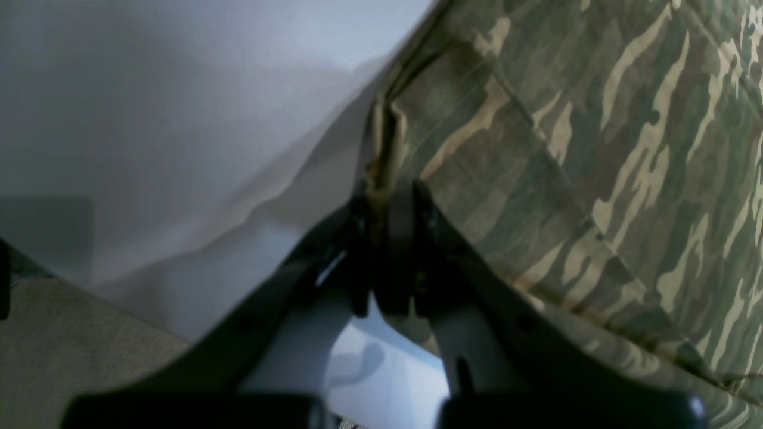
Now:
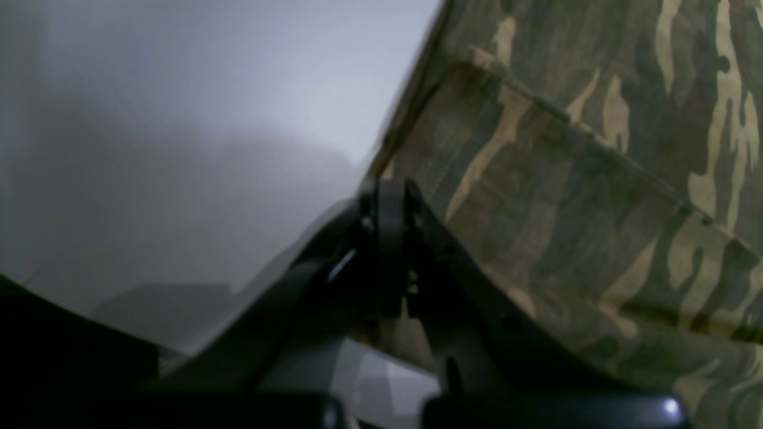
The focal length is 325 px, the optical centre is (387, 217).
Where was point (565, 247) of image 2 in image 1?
[502, 232]
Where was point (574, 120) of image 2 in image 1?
[536, 127]
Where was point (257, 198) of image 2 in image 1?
[225, 107]
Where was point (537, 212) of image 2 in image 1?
[488, 197]
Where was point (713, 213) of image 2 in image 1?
[605, 232]
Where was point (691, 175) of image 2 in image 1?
[598, 200]
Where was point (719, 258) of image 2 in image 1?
[600, 268]
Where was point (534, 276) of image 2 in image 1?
hidden
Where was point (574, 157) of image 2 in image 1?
[527, 159]
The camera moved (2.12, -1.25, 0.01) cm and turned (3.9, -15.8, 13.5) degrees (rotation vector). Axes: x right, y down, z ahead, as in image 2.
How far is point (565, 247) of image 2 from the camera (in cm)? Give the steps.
In image 1: (502, 232)
Lens distortion: small
Corrected for the turn = (502, 232) rotated by (-3.9, 15.8, -13.5) degrees = (620, 215)
Parallax in x = 620 - 565 = 55 px
Pixels from centre = 620 - 387 = 233 px
Depth = (focal length · move right - pixels from centre · move ahead) / parallax = (325 · 2.12 - 233 · 0.01) / 55 = (689 - 2.33) / 55 = 686.67 / 55 = 12.5 cm
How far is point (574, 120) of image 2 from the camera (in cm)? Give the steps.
In image 1: (536, 127)
Lens distortion: small
Corrected for the turn = (536, 127) rotated by (-3.9, 15.8, -13.5) degrees = (629, 88)
Parallax in x = 629 - 574 = 55 px
Pixels from centre = 629 - 387 = 242 px
Depth = (focal length · move right - pixels from centre · move ahead) / parallax = (325 · 2.12 - 242 · 0.01) / 55 = (689 - 2.42) / 55 = 686.58 / 55 = 12.5 cm
